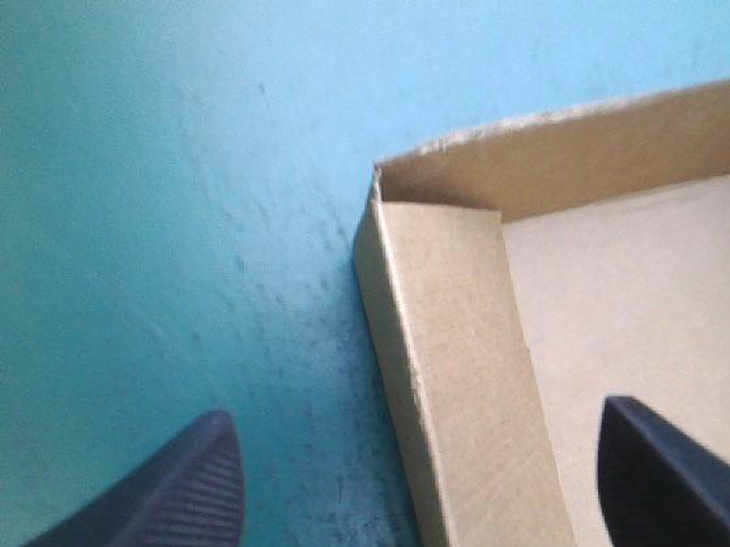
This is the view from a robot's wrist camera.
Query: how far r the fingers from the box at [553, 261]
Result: approx 8.1 inches
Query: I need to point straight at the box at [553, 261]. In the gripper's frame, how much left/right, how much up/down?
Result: 2.7 inches to the right, 1.2 inches down
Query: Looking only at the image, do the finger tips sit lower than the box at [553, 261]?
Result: yes
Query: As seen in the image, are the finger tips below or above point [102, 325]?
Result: below
